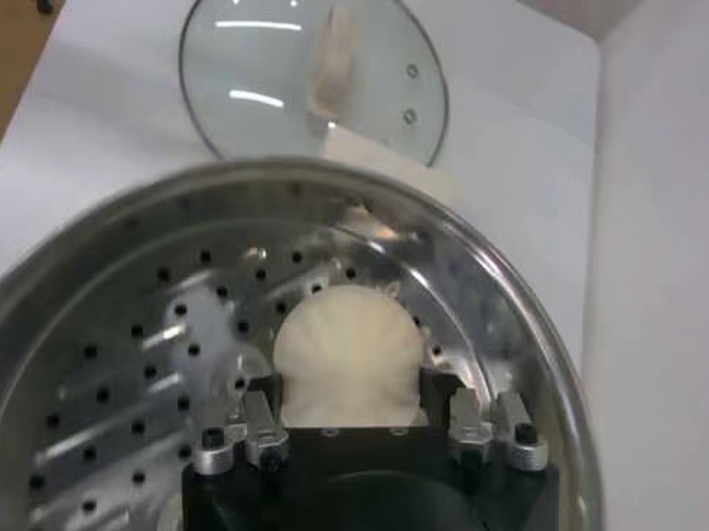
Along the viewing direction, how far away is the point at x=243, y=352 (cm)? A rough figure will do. 26 cm
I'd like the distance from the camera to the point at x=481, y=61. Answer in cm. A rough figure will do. 58 cm
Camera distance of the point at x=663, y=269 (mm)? 484 mm
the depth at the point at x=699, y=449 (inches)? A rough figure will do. 16 in
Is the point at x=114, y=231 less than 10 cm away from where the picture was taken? no
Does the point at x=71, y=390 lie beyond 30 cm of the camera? no
